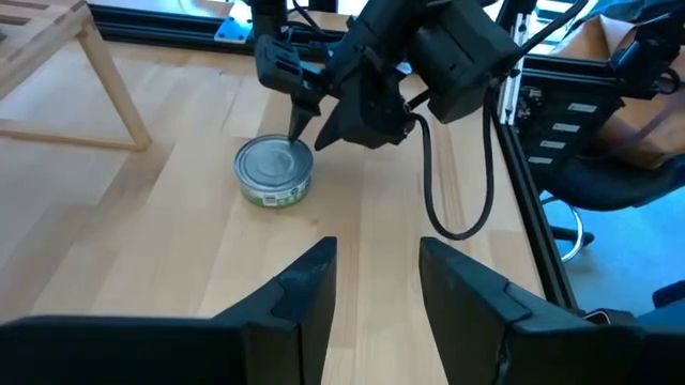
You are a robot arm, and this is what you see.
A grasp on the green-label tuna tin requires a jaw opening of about three inches.
